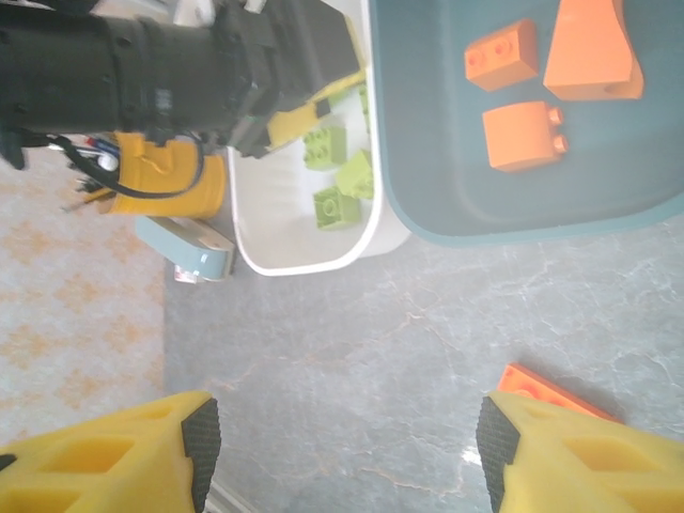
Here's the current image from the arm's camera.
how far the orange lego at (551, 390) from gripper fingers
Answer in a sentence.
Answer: Right now, the orange lego at (551, 390) is 18.1 centimetres from the gripper tips.
